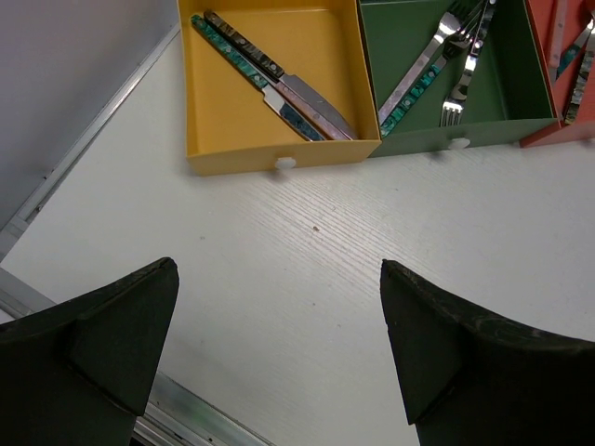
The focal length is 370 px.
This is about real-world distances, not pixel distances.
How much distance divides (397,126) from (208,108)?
0.21m

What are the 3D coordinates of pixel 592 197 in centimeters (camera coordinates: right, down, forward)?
(35.3, -3.4, 42.2)

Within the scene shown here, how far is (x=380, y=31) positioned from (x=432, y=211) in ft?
0.73

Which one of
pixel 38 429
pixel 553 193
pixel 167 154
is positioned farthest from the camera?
pixel 553 193

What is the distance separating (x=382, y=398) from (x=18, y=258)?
1.307ft

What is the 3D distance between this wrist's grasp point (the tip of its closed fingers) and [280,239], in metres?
0.24

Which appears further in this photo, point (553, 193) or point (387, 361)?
point (553, 193)

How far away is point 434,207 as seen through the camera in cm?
40.6

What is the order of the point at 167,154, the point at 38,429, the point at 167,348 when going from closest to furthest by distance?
the point at 38,429, the point at 167,348, the point at 167,154

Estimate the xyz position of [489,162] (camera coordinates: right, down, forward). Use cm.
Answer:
(23.0, -7.4, 41.9)

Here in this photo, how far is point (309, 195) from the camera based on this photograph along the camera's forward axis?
0.40 m

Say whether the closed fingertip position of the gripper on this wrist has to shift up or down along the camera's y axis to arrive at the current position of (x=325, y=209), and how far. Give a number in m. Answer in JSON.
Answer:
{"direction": "up", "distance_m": 0.035}

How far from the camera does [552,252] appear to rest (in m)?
0.41

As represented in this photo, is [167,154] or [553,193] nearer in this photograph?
[167,154]

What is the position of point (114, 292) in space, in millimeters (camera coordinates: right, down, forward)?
(-50, 19, 104)

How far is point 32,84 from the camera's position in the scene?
336 millimetres

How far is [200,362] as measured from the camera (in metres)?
0.36

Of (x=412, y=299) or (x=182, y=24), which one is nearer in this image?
(x=412, y=299)

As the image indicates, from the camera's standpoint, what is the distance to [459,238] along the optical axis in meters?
0.40

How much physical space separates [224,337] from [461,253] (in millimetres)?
271

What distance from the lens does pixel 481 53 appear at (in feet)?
1.43

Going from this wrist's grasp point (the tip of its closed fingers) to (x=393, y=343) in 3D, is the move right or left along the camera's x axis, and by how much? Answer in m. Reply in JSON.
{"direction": "right", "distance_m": 0.042}

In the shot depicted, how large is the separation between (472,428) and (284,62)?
1.348 ft

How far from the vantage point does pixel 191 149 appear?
359 millimetres

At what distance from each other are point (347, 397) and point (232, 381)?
0.12 metres

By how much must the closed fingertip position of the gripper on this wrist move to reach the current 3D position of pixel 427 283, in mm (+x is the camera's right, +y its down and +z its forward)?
(48, 1, -37)

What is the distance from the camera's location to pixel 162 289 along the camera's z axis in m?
0.13
